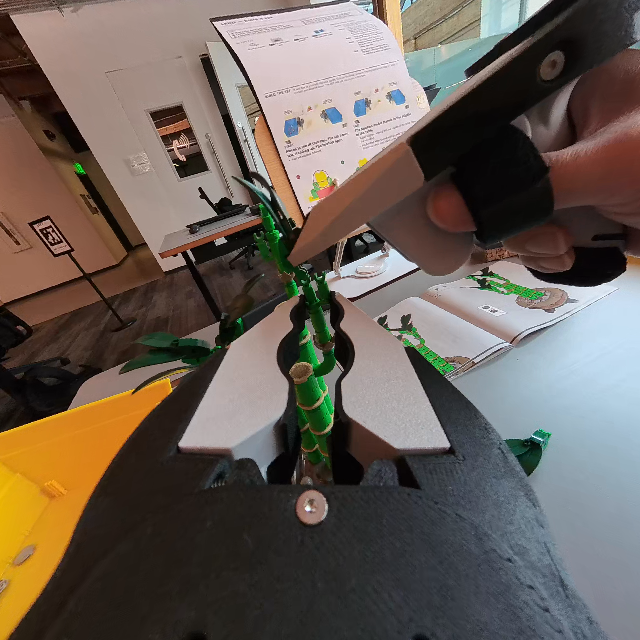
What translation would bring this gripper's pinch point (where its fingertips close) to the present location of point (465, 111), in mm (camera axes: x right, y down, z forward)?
(43, -47, -74)

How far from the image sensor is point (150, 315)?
2879 mm

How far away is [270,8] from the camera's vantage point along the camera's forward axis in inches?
136.43

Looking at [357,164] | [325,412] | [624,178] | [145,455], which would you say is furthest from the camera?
[357,164]

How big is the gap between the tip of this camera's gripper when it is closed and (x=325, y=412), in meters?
0.08

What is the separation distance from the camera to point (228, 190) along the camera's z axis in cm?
408.8

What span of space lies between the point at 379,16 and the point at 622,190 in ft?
12.00

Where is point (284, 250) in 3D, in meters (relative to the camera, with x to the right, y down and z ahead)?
(-0.017, -0.033, 0.130)

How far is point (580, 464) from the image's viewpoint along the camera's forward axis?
0.710 feet

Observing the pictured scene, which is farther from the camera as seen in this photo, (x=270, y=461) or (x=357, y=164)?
(x=357, y=164)

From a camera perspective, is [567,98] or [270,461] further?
[567,98]

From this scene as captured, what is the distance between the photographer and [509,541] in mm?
49

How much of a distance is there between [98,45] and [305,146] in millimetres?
4551

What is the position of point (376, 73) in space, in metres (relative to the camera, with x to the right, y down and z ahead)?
(0.100, -0.433, 0.471)

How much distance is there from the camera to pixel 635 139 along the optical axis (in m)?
0.08

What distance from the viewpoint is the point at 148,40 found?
3160 mm

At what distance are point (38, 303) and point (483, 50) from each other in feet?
28.92

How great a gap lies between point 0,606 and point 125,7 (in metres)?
5.00

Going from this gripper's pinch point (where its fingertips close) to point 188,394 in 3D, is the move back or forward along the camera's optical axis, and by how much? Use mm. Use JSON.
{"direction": "back", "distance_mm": 75}

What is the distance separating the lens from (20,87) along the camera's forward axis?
4467 millimetres

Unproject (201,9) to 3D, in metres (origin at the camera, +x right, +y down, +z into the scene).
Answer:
(-1.423, -3.722, 3.215)

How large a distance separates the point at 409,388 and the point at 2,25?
591.6 centimetres

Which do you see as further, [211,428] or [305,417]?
[305,417]

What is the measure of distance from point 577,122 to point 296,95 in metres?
0.47

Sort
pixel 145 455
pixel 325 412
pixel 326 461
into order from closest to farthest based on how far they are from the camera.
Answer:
pixel 145 455
pixel 325 412
pixel 326 461

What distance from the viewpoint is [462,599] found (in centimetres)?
4.0

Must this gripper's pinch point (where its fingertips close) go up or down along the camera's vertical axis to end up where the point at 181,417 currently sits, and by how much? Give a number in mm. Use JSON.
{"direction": "down", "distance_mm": 40}
